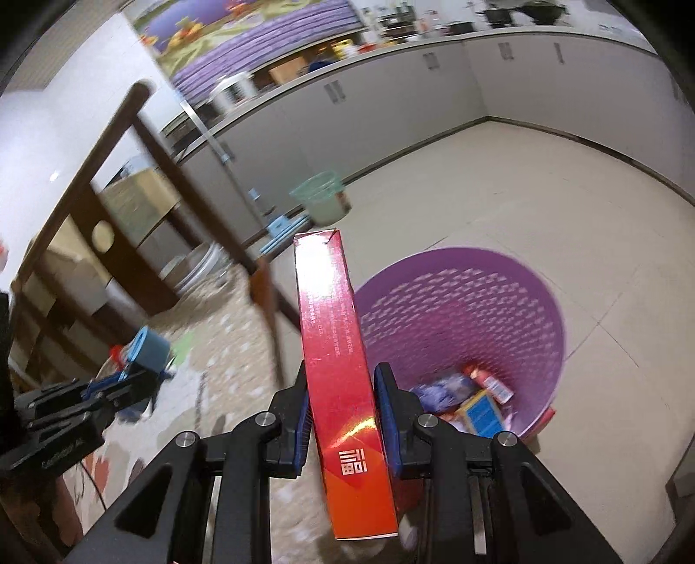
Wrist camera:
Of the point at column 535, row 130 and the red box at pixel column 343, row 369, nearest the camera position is the red box at pixel column 343, row 369.
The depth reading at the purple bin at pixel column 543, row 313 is 7.5in.
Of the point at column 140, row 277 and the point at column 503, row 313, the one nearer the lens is the point at column 503, row 313.
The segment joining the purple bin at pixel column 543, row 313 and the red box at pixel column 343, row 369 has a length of 8.1in.
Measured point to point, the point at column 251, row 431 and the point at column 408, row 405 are 2.1in apart.
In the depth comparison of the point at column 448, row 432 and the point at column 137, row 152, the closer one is the point at column 448, row 432.
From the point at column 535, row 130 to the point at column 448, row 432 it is 82.8in.
